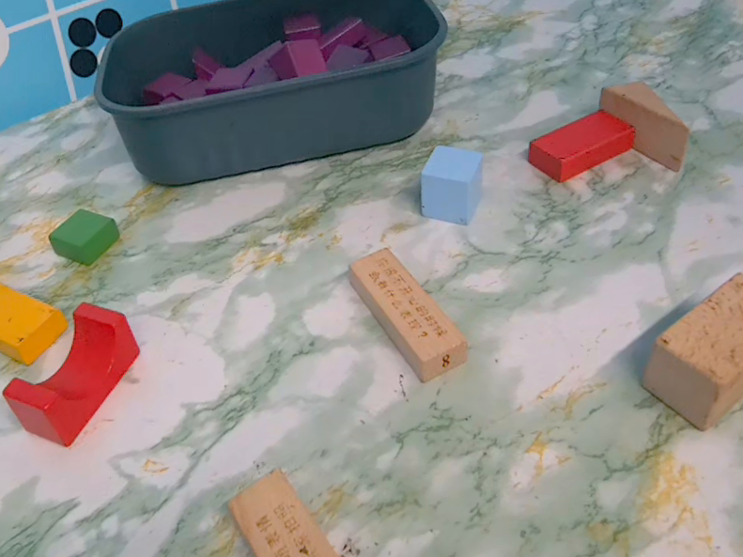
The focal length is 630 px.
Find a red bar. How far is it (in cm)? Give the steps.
Position in the image: (590, 139)
Opposite edges: (535, 166), (627, 124)
Size in the image = sqrt((627 - 535)^2 + (166 - 124)^2) = 101 px
Actual size: about 6.4 cm
Distance = focal length * actual size / size in the image = 630 * 6.4 / 101 = 39.9 cm
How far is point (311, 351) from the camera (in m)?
0.32
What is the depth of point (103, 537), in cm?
26.1
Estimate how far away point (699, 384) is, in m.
0.25
